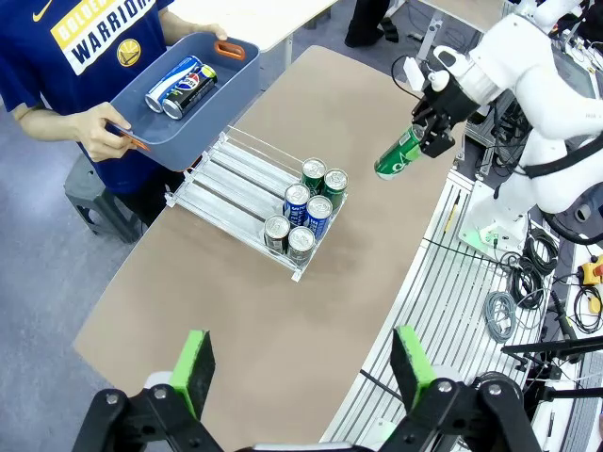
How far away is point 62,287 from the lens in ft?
5.03

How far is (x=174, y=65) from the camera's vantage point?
1.987 feet

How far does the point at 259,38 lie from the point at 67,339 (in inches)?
67.50

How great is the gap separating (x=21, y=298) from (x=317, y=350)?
1854 millimetres

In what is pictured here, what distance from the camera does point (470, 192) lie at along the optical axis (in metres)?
1.05

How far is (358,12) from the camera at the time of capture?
2016 mm

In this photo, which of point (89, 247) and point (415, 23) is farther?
point (415, 23)

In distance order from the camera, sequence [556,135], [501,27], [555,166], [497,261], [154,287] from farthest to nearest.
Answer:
[497,261]
[154,287]
[555,166]
[556,135]
[501,27]

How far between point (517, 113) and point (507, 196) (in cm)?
157.4

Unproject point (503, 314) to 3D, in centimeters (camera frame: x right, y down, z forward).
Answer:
(61.3, 26.0, 89.4)

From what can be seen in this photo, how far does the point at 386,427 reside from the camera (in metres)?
0.75

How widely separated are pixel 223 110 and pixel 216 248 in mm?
324

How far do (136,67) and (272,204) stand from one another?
0.46 metres

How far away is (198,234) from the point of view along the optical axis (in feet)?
2.56

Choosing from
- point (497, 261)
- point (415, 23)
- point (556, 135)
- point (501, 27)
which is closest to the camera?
point (501, 27)

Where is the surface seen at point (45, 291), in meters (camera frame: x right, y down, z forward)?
(-1.460, 0.353, 1.509)

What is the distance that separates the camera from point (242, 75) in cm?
57.7

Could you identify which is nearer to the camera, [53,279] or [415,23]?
[53,279]

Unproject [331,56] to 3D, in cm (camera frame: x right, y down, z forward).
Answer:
(9.5, -59.3, 105.8)

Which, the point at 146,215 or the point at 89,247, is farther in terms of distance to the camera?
the point at 89,247

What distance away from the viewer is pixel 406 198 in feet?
2.83

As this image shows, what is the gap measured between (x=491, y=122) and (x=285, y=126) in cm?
155.8

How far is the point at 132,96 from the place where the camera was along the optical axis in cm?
55.5
